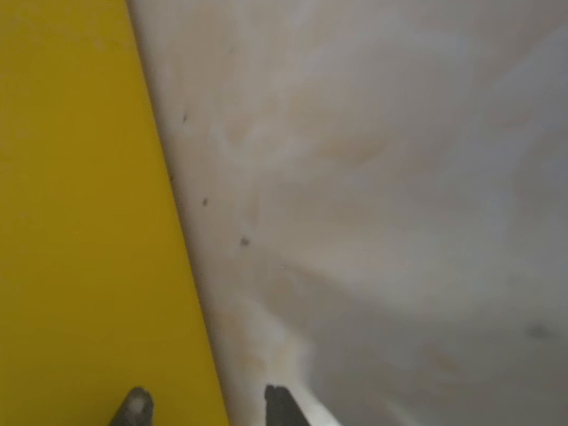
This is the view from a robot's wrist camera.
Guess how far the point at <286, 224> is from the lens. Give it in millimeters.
108 millimeters
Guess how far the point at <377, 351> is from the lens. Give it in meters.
0.094 meters
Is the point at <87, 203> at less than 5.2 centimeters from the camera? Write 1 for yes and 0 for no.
0
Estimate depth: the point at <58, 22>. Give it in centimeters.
10.7 centimeters
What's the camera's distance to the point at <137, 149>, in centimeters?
11.6 centimeters
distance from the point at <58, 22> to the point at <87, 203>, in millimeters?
63 millimeters
